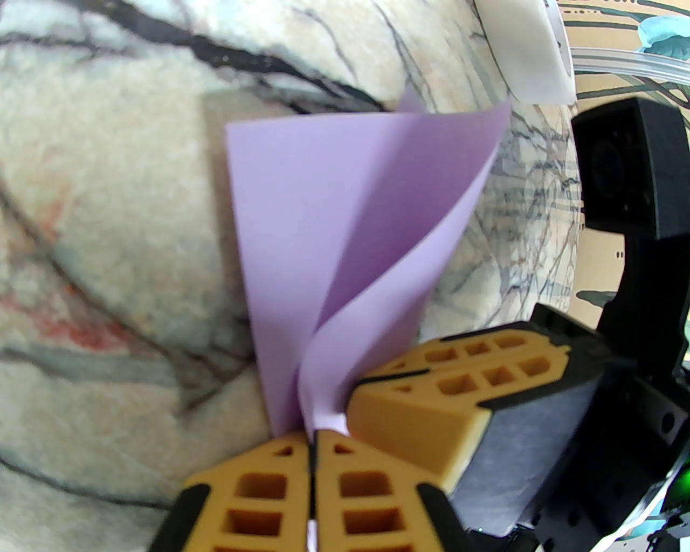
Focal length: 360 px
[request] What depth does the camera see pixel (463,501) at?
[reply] 7.1 centimeters.
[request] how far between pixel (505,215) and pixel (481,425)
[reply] 13.7 centimeters.
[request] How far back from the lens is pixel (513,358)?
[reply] 8.6 centimeters.
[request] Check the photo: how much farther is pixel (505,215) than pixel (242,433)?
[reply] 9.2 centimeters.
